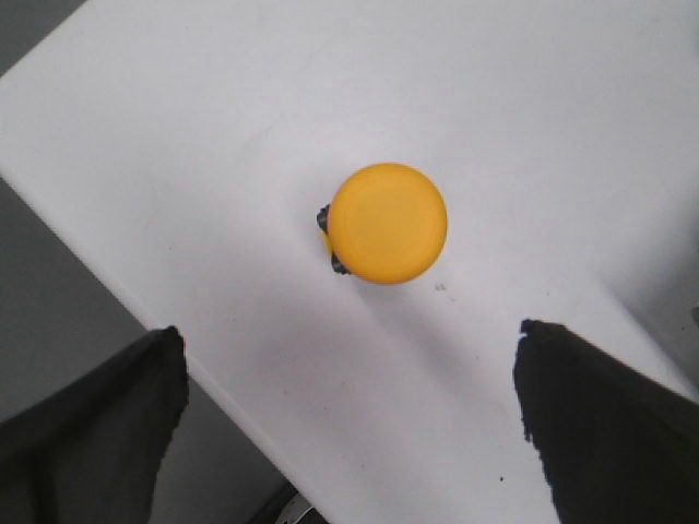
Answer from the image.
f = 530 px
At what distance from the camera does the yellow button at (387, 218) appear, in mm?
167 mm
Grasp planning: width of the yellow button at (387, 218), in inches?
1.5 in
